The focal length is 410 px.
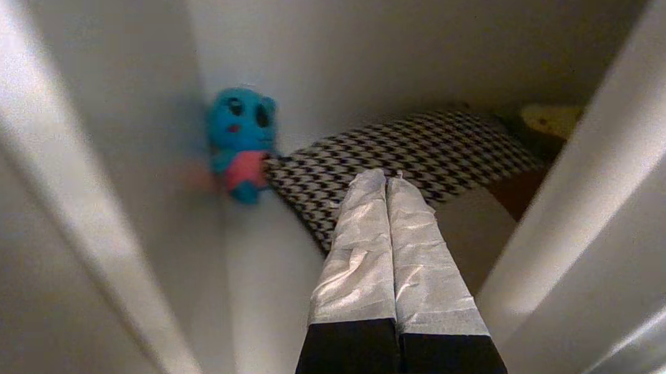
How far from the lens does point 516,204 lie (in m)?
0.53

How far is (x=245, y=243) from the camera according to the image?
1.868 feet

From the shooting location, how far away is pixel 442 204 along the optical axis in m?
0.51

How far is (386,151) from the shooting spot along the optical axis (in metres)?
0.59

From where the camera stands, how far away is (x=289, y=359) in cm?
45.3

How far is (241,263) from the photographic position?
54.4 centimetres

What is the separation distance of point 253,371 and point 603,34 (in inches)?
31.21

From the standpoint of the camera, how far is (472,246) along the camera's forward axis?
0.47 metres

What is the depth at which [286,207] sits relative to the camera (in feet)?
2.04

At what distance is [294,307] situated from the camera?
499mm

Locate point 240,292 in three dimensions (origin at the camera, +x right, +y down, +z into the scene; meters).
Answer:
(-0.116, 0.134, 0.510)

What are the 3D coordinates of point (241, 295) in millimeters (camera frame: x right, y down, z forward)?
(-114, 136, 507)

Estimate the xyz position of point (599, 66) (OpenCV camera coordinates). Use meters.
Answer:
(0.509, -0.230, 0.768)
